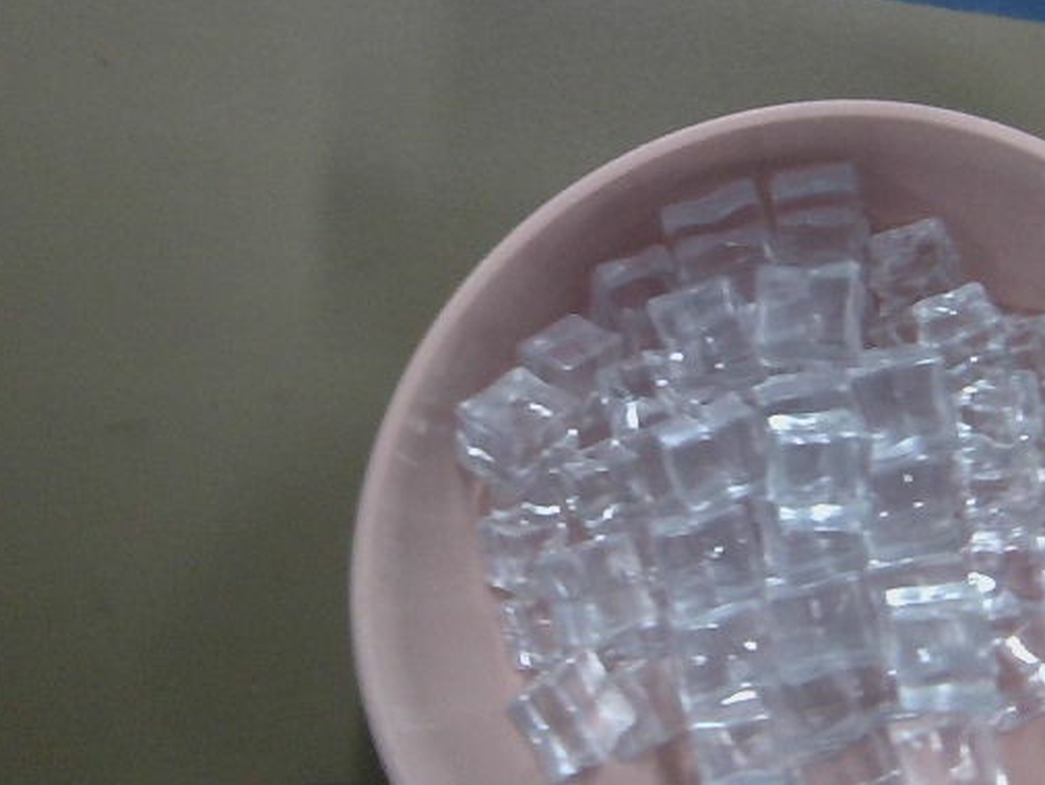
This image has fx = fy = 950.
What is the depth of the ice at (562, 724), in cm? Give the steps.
Actual span ~ 2.6 cm
Endpoints: (531, 745), (617, 688)
Apparent span = sqrt((617 - 531)**2 + (745 - 688)**2) = 103 px
Distance = focal length * actual span / apparent span = 950 * 2.6 / 103 = 24.0 cm
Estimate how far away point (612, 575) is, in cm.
24.8
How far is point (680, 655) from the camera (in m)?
0.24
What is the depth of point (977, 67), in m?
0.29
